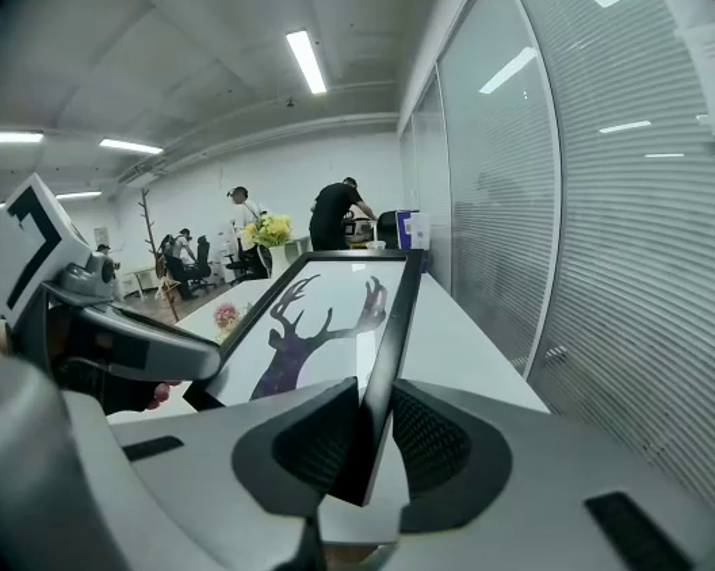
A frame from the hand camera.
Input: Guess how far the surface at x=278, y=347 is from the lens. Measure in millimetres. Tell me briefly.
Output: Looking through the camera, the surface at x=278, y=347 is about 152mm away.
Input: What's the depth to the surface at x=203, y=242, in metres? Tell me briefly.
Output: The distance between the lens and the surface at x=203, y=242 is 3.93m.
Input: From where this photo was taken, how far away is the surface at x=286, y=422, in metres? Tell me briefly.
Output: The distance between the lens and the surface at x=286, y=422 is 0.06m.
